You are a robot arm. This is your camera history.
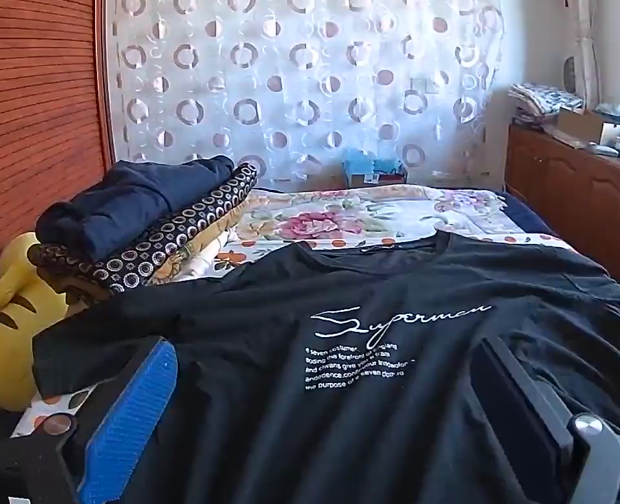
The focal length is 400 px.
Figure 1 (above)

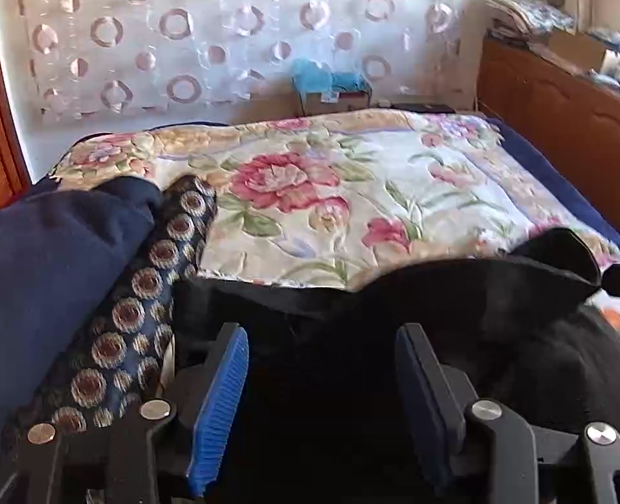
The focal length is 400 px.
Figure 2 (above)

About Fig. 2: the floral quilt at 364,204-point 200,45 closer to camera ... the floral quilt at 364,204
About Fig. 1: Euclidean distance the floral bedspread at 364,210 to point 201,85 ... 47.7 inches
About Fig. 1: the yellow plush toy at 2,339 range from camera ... 18.3 inches
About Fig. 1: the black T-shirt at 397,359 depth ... 13.0 inches
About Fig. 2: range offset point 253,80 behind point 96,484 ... 64.0 inches
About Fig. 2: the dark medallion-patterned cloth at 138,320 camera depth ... 6.3 inches
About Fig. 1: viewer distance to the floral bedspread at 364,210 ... 55.0 inches
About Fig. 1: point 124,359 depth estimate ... 12.3 inches
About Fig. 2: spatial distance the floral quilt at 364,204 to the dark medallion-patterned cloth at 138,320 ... 29.5 inches
